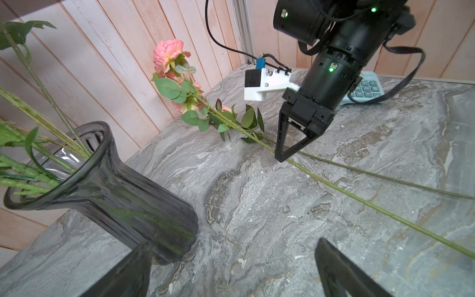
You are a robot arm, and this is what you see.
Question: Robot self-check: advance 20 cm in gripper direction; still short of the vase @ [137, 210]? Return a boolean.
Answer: false

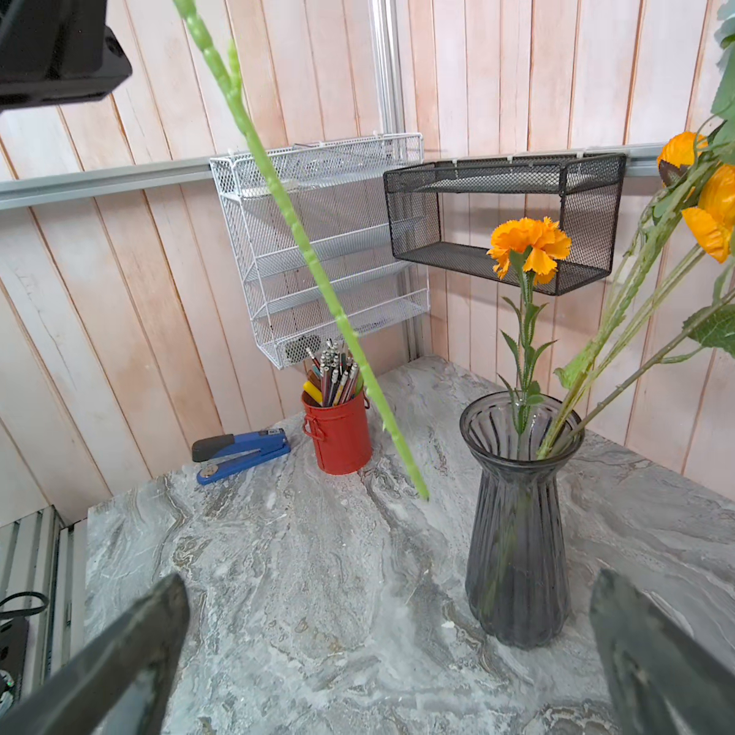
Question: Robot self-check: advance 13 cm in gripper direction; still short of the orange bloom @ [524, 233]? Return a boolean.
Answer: true

